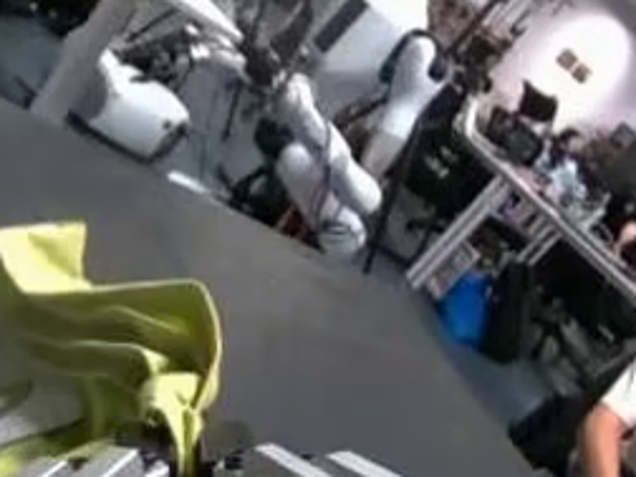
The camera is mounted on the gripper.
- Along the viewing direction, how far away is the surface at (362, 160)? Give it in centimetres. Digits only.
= 204.9
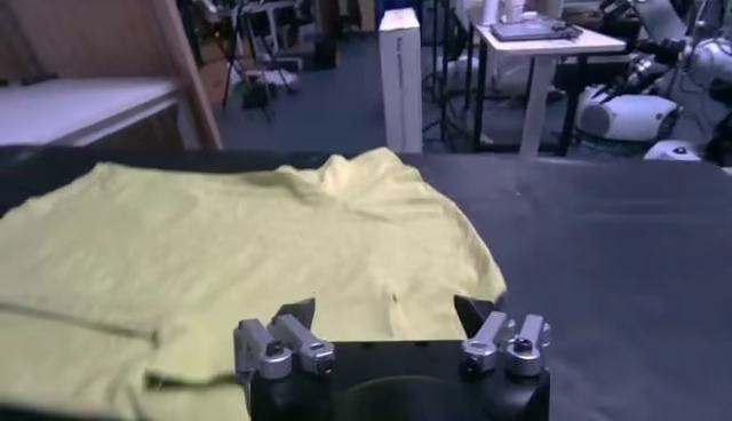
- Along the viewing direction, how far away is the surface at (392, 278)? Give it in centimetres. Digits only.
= 33.3
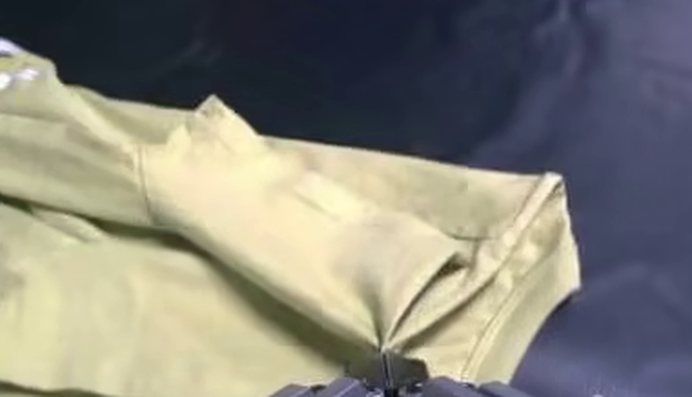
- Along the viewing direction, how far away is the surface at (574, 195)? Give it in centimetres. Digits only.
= 32.1
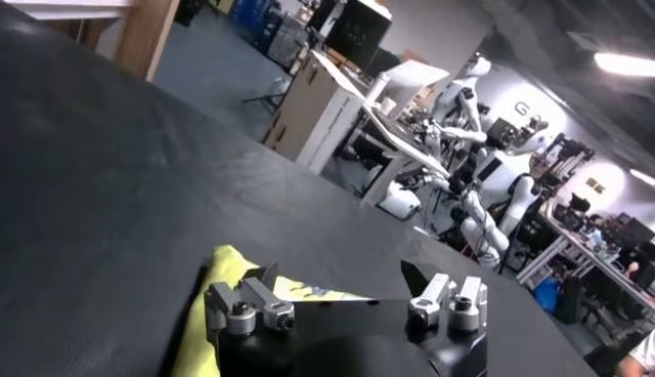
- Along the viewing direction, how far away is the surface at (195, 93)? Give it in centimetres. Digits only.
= 276.5
